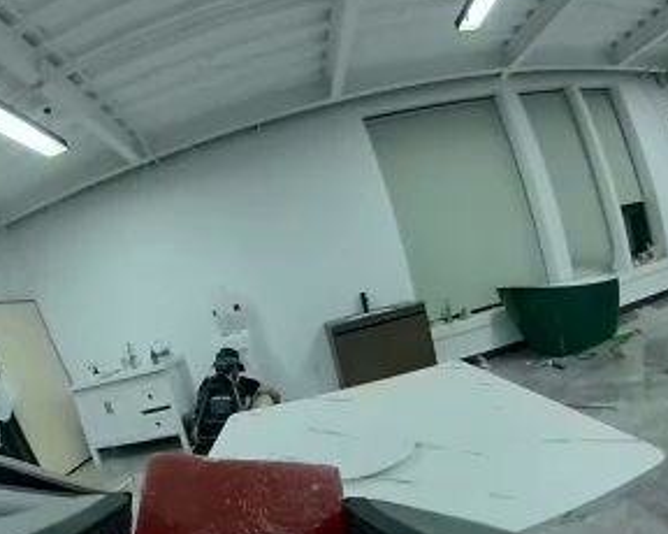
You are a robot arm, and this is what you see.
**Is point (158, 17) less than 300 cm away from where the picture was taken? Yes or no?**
yes

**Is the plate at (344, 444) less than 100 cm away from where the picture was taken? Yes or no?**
yes

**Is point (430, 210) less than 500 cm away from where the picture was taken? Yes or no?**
yes

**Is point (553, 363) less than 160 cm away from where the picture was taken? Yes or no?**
no

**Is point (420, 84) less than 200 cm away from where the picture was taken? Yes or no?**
no

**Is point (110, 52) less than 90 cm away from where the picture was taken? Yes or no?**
no

